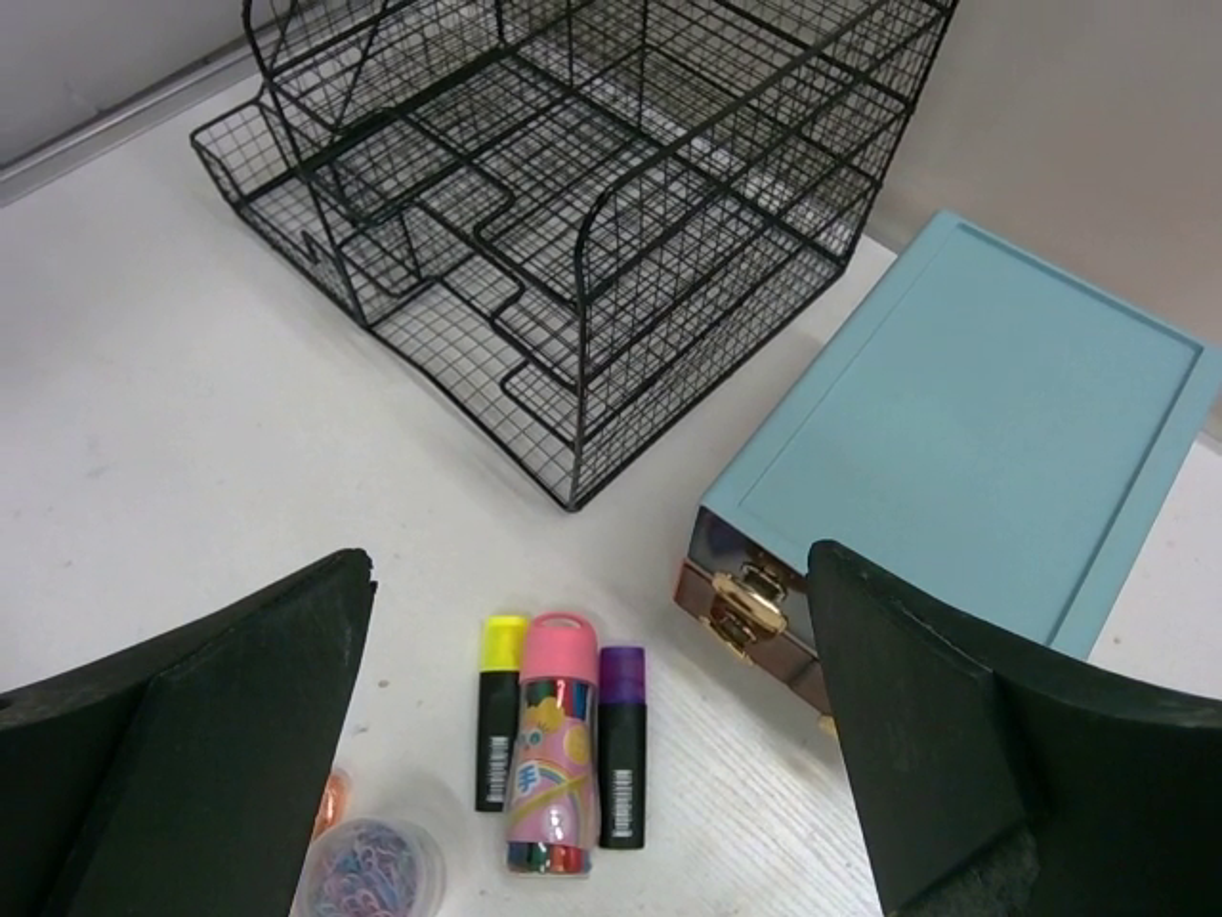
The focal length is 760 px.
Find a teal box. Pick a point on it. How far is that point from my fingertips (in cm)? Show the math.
Where the fingertips would meet: at (588, 561), depth ≈ 14.9 cm
Teal box: at (990, 430), depth ≈ 34.5 cm
Forward = object depth - fingertip depth = 34.5 - 14.9 = 19.6 cm
Right of the fingertips ≈ 17.8 cm
Down from the fingertips ≈ -3.5 cm
Straight-line distance = √(forward² + right² + down²) = √(19.6² + 17.8² + (-3.5)²) = 26.7 cm
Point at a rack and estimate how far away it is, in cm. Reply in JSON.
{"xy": [655, 161], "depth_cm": 31.7}
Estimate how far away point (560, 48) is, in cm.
70.8
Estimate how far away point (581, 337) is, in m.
0.32
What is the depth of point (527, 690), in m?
0.40
